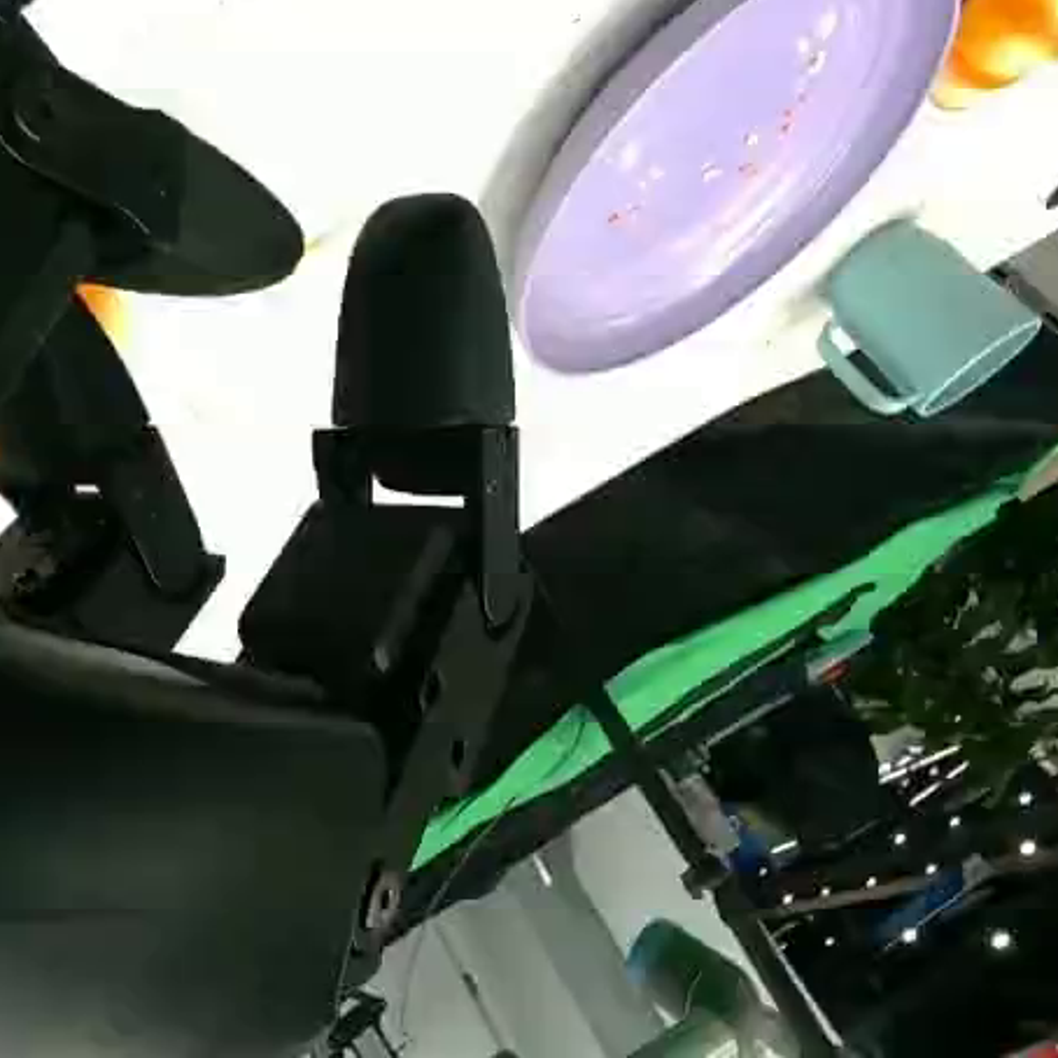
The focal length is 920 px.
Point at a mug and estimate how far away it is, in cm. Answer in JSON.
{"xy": [917, 325], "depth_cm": 50.4}
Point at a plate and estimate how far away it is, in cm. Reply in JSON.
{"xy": [730, 150], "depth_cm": 36.4}
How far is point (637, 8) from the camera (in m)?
0.277
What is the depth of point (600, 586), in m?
0.907
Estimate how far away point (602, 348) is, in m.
0.409
